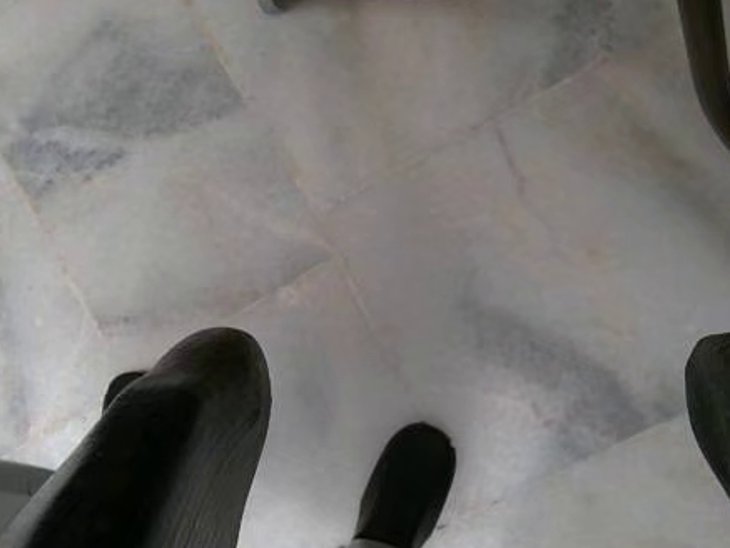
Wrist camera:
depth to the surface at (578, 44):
66.1 centimeters.
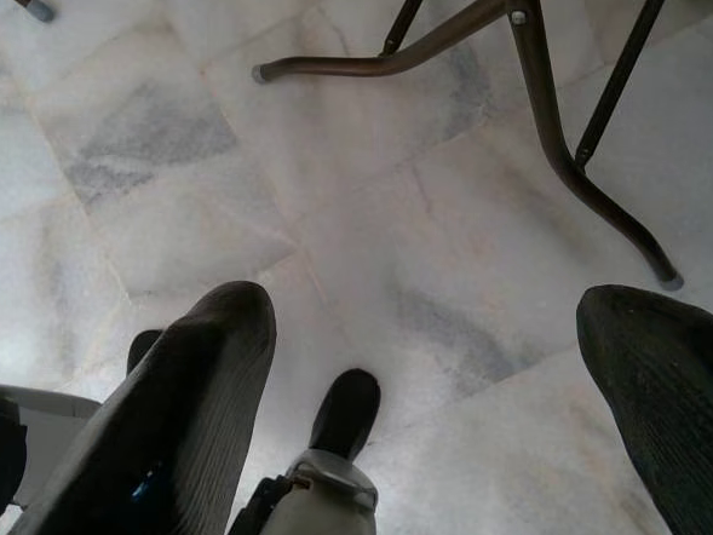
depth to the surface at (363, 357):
66.4 centimeters.
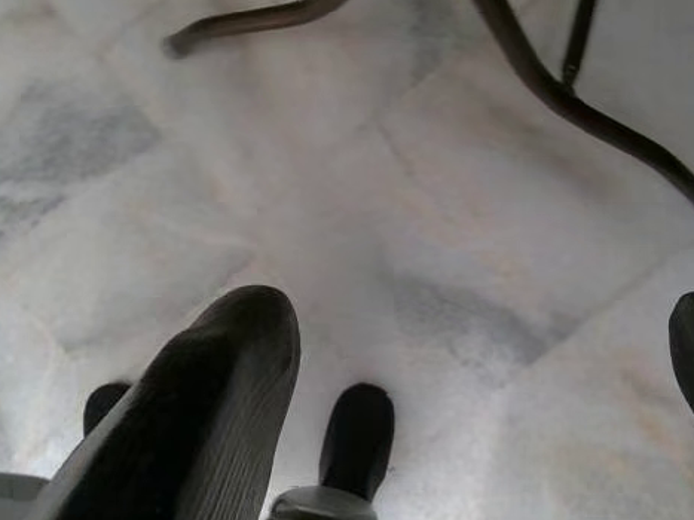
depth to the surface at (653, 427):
61.4 centimeters.
